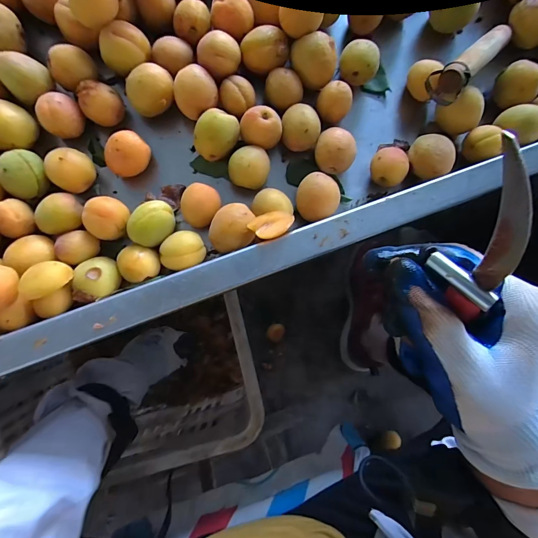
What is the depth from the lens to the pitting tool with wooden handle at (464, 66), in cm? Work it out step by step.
Opposite edges: (501, 24), (432, 99)
Actual size parallel to the image plane ≈ 9.4 cm
Apparent size = sqrt((501 - 432)^2 + (99 - 24)^2) = 102 px
Focal length ≈ 340 px
Distance = focal length * actual size / apparent size = 340 * 9.4 / 102 = 31.3 cm
